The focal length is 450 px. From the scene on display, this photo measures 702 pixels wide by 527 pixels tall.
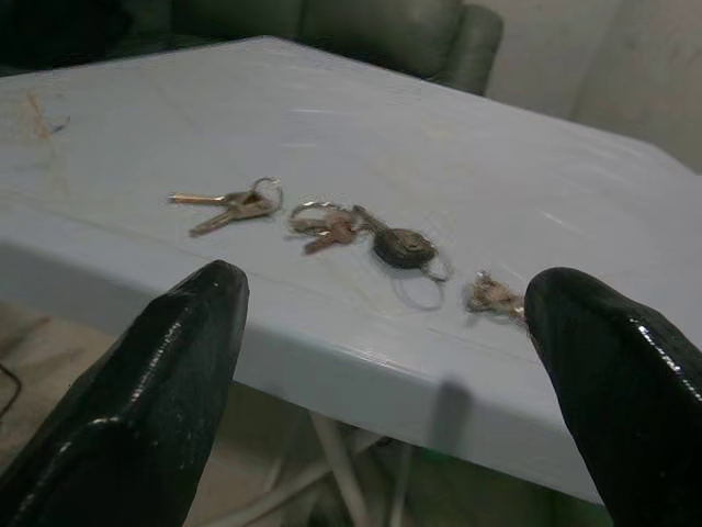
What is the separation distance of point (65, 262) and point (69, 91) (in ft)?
0.858

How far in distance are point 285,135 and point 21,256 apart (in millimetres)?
248

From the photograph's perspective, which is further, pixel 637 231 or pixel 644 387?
pixel 637 231

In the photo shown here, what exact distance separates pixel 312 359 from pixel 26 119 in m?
0.289

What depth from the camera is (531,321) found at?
103mm

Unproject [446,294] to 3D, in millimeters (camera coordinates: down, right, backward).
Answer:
(19, 52, -234)

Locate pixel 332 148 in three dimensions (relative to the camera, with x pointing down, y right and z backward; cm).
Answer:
(-10.0, -1.4, -40.0)

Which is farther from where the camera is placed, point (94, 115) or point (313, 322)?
point (94, 115)

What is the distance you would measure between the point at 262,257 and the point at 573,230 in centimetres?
25.6

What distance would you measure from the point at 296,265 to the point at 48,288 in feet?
0.371

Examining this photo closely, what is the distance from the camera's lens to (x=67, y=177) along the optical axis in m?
0.259

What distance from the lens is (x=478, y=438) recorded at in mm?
177

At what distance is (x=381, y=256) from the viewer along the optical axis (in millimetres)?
248

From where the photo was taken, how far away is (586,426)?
3.10 inches

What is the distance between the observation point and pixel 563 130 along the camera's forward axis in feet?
2.352

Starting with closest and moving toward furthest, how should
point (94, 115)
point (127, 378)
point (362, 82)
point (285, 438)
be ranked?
point (127, 378)
point (94, 115)
point (362, 82)
point (285, 438)

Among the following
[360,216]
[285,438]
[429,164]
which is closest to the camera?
[360,216]

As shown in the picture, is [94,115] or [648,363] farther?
[94,115]

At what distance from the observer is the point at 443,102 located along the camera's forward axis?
0.718 m

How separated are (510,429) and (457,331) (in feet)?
0.168

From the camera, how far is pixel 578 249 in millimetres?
319

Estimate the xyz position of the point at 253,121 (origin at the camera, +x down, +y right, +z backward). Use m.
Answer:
(-0.131, -0.090, -0.420)

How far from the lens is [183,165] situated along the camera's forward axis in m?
0.303
